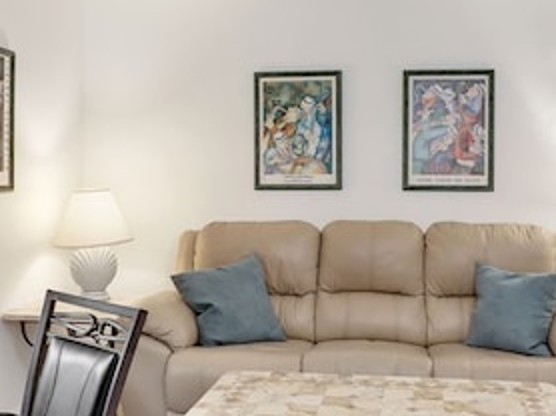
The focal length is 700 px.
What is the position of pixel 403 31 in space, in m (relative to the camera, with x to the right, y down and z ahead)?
(0.78, -1.10, 4.23)

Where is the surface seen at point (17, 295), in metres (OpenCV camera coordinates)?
(-1.36, 0.45, 3.79)

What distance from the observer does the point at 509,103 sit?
415 centimetres

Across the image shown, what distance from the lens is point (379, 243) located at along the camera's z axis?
3955mm

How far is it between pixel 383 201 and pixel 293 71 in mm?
987

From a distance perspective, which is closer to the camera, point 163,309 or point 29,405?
point 29,405

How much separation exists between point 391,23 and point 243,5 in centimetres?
94

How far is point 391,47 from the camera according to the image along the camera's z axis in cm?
425

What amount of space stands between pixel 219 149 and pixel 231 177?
0.19 m

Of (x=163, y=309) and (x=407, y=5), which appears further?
(x=407, y=5)

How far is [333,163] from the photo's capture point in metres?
4.32

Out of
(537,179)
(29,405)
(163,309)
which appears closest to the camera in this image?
(29,405)

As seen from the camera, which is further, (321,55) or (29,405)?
(321,55)

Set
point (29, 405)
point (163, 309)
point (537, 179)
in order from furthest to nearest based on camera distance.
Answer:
point (537, 179) → point (163, 309) → point (29, 405)

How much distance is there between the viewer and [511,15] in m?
4.13

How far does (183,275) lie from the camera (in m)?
3.69

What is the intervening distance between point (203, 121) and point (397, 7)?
1.41 metres

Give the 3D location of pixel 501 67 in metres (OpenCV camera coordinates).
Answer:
(1.36, -0.86, 4.15)

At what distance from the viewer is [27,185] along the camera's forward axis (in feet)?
12.8

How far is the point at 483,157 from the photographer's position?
417cm

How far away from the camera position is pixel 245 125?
4423 mm

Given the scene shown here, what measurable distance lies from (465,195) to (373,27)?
46.5 inches

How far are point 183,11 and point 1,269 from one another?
6.38ft
